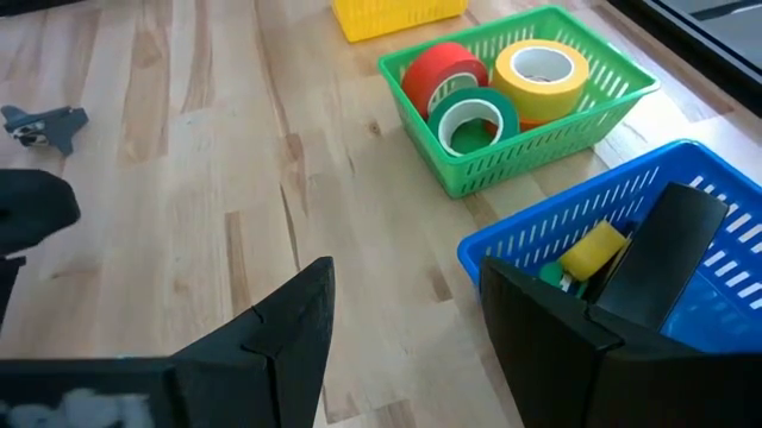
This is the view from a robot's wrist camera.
> Would moving the gripper right in the camera's view bring it closer to the green roll at 472,105?
a) yes
b) no
a
> Which side of the image is free of the blue basket at 712,322, left or right?
a) left
b) right
a
